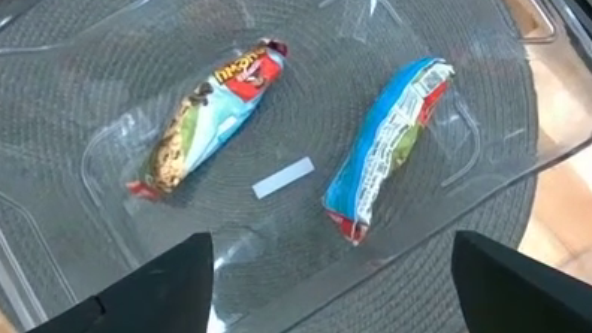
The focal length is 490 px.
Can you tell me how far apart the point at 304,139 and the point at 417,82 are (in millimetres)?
76

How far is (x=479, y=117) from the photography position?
1.014 ft

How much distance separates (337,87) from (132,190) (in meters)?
0.14

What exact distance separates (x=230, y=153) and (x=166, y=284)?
22.7cm

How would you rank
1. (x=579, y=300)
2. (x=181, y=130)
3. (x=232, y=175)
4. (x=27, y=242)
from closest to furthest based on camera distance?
(x=579, y=300)
(x=27, y=242)
(x=181, y=130)
(x=232, y=175)

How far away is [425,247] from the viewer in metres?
0.29

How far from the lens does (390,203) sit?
299 mm

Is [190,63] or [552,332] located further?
[190,63]

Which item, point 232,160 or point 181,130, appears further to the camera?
point 232,160

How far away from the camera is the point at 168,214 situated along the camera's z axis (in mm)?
298

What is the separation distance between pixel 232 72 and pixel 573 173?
221 mm

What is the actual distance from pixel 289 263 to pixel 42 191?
159 mm

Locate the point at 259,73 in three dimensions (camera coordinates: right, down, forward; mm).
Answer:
(-21, -53, 283)

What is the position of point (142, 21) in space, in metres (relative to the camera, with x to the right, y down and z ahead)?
(-0.100, -0.095, 0.322)

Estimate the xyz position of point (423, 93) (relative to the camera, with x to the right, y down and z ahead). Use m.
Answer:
(0.074, -0.043, 0.285)

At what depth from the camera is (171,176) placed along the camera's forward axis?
0.27 meters

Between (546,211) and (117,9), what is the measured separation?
304 millimetres

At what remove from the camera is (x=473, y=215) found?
0.30 metres

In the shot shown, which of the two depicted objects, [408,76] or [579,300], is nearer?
[579,300]

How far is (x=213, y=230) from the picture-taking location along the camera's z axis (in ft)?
0.97

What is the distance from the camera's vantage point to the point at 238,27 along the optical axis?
321 millimetres

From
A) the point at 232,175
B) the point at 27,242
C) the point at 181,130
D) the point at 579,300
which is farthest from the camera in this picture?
the point at 232,175

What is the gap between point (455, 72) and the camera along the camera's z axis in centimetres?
31.4
